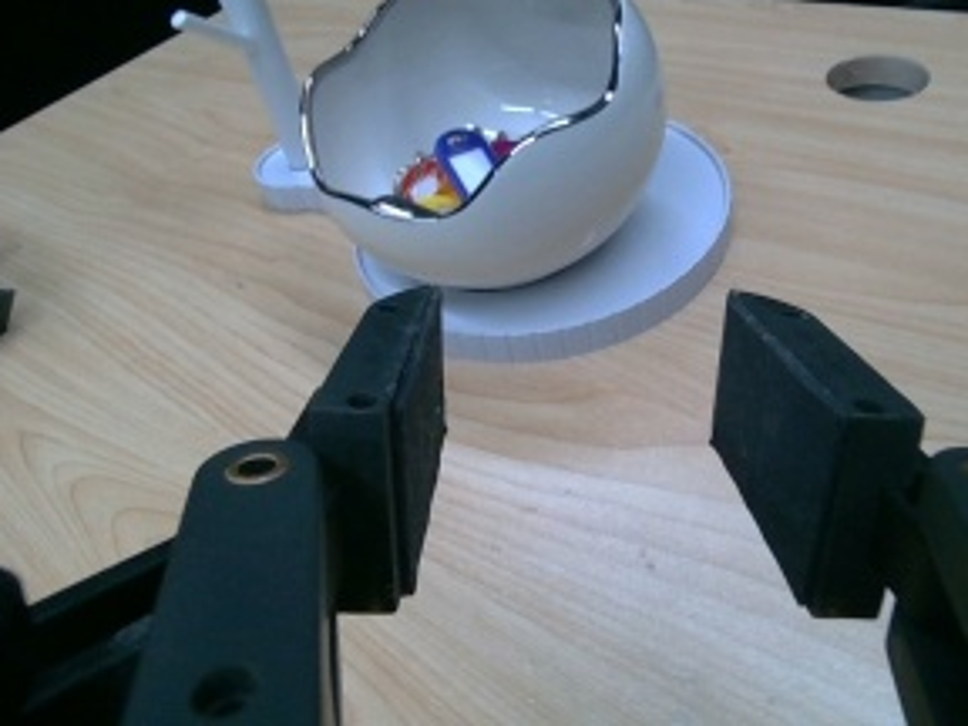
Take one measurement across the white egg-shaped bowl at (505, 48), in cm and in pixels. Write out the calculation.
True span ~ 13.2 cm
Edges: (311, 158), (665, 94)
Span in pixels = sqrt((665 - 311)**2 + (158 - 94)**2) = 360 px
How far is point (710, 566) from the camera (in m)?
0.210
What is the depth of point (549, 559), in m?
0.220
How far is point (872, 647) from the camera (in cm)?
18.7
